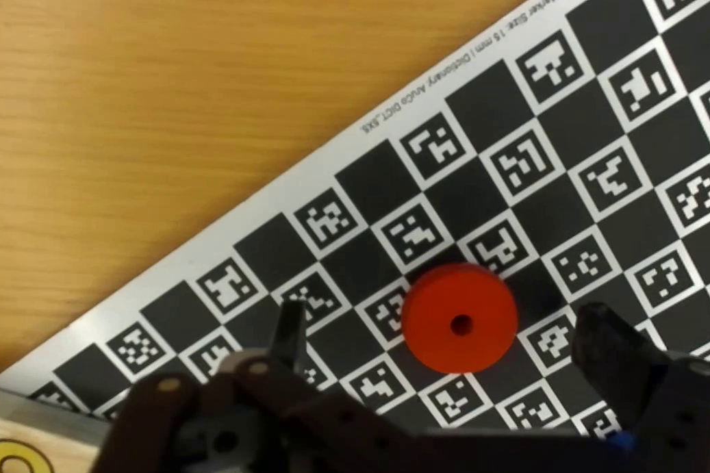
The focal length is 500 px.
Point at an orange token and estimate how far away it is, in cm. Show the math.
Location: (459, 319)
Edges: (401, 318), (517, 318)
Span in pixels = 517 - 401 = 116 px
True span ≈ 3.7 cm
Distance from the camera = focal length × true span / span in pixels = 500 × 3.7 / 116 = 15.9 cm
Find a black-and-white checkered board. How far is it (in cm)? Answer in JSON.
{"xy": [583, 176], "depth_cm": 15.6}
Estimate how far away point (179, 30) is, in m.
0.145
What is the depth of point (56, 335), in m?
0.171
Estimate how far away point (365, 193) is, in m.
0.157
